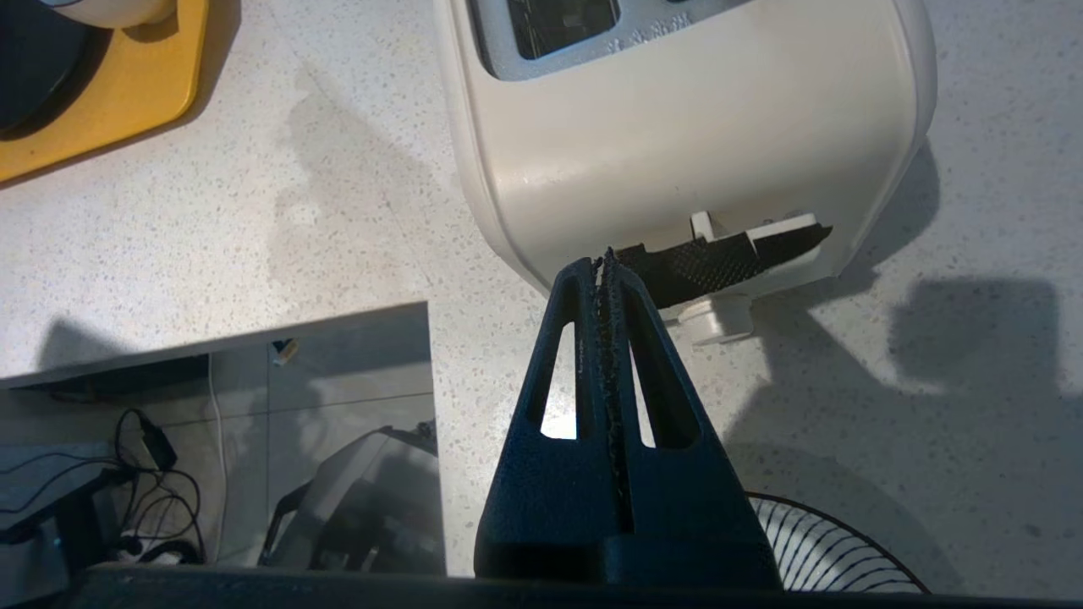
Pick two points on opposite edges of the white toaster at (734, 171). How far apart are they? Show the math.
Physical size ≈ 12.3 cm
Opposite edges: (459, 171), (904, 171)
Apparent size = 904 - 459 = 445 px
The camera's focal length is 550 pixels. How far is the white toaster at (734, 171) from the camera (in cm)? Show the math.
Distance from the camera = focal length · physical size / apparent size = 550 · 12.3 / 445 = 15.2 cm
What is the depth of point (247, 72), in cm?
41.8
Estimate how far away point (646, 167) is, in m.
0.14
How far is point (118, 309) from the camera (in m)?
0.42
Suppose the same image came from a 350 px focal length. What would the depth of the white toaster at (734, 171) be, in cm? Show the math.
Distance from the camera = focal length · physical size / apparent size = 350 · 12.3 / 445 = 9.7 cm
